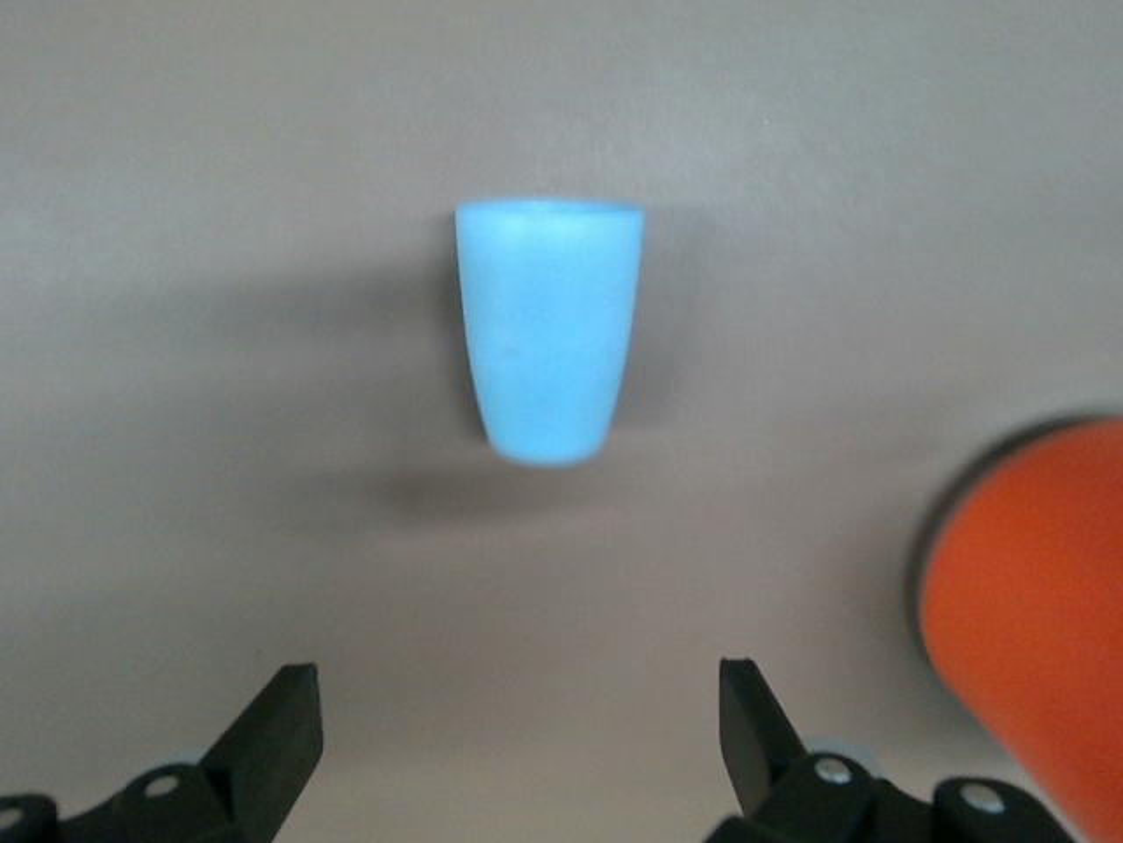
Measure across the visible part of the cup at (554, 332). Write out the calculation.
Actual span ≈ 6.7 cm
Opposite edges: (465, 332), (630, 332)
Span in the image = 630 − 465 = 165 px
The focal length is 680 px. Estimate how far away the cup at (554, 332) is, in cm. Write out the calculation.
Depth = focal length × actual span / span in the image = 680 × 6.7 / 165 = 27.6 cm
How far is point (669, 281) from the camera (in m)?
0.307
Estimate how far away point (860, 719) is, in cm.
37.5
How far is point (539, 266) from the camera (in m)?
0.245
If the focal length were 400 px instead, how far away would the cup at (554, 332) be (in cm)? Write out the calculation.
Depth = focal length × actual span / span in the image = 400 × 6.7 / 165 = 16.2 cm
